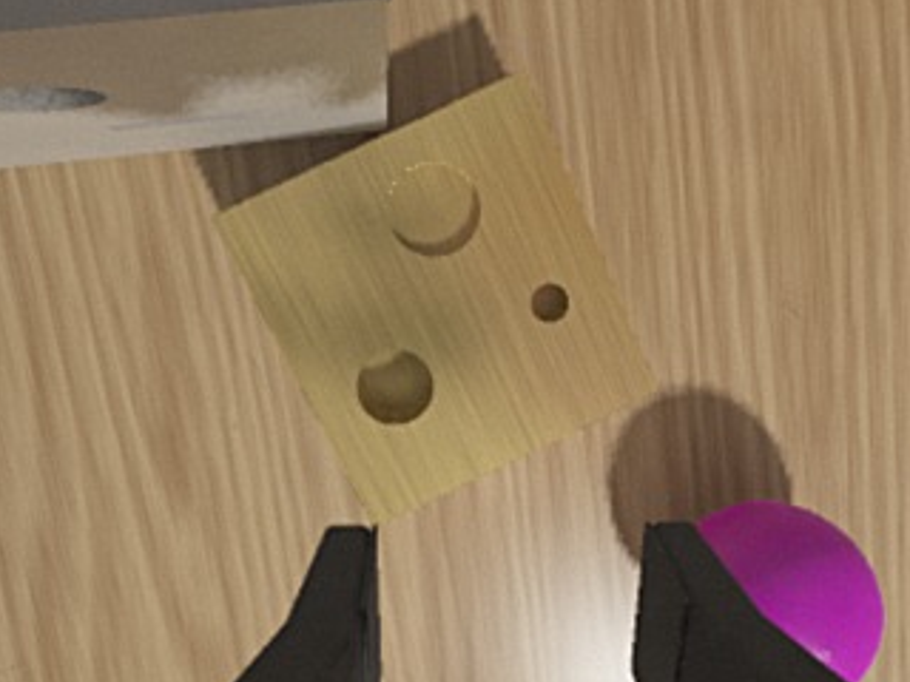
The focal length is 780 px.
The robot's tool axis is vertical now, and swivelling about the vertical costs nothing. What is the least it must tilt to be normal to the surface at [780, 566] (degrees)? 49
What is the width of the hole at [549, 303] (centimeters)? 1.2
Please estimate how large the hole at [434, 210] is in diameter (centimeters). 2.8
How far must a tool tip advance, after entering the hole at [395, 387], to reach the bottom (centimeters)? 2.0
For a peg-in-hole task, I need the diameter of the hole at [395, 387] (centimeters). 2.4
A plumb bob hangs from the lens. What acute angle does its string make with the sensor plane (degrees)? 80
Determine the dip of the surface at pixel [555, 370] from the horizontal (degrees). 0
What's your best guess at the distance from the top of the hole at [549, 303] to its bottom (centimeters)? 1.7
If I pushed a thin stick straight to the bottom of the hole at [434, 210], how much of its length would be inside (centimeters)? 0.5
